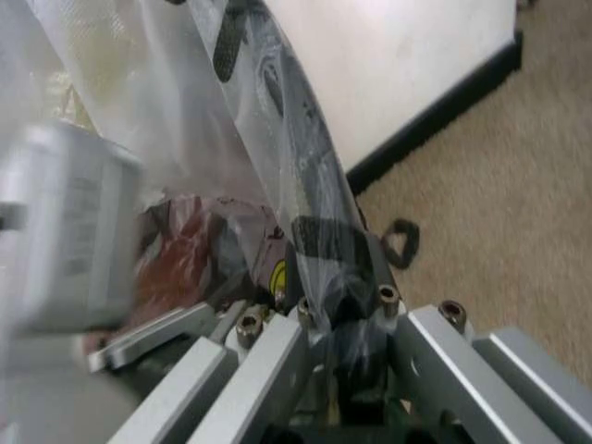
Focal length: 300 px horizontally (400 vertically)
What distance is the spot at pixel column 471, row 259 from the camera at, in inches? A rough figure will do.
Approximately 17 in.
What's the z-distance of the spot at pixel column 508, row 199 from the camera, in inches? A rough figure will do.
Looks like 17 in.
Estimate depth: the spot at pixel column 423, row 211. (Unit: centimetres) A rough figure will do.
Looks like 49 cm.
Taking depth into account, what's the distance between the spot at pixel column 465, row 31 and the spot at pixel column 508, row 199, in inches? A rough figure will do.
~8 in
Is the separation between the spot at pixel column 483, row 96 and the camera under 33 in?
Yes
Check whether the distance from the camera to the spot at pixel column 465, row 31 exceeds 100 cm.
No
